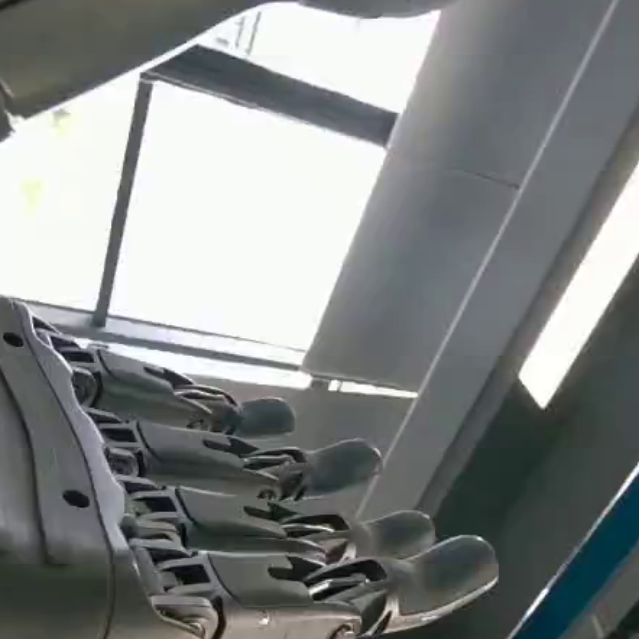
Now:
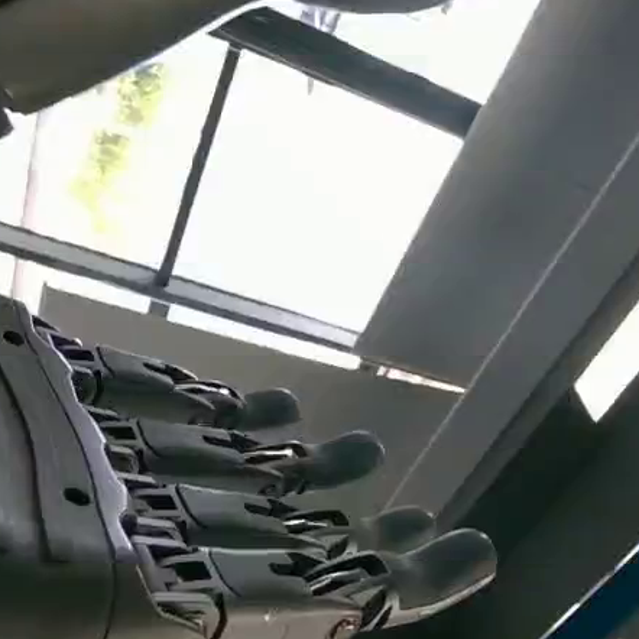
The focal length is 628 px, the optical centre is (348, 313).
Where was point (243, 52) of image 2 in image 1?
[157, 84]
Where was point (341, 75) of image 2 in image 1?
[258, 97]
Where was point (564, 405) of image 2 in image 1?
[513, 398]
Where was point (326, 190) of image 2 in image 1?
[255, 211]
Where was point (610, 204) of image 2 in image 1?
[532, 197]
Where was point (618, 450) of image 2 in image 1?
[569, 435]
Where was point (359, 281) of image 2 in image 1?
[299, 298]
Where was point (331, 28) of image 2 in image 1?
[246, 53]
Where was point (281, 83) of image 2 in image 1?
[198, 110]
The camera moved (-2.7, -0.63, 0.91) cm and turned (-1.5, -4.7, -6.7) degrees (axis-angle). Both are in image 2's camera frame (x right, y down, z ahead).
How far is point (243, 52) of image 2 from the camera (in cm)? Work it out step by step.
In image 1: (157, 84)
Lens distortion: small
With the camera's turn undone = (157, 84) rotated by (1.5, 4.7, 6.7) degrees = (239, 52)
Disparity in x = 239 - 243 = -4 px, too small to triangulate
Depth by eye ≈ 282.7 cm
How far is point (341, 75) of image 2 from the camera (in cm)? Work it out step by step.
In image 1: (258, 97)
Lens distortion: small
With the camera's turn undone = (258, 97) rotated by (1.5, 4.7, 6.7) degrees = (336, 74)
Disparity in x = 336 - 341 = -5 px, too small to triangulate
Depth by eye ≈ 292.2 cm
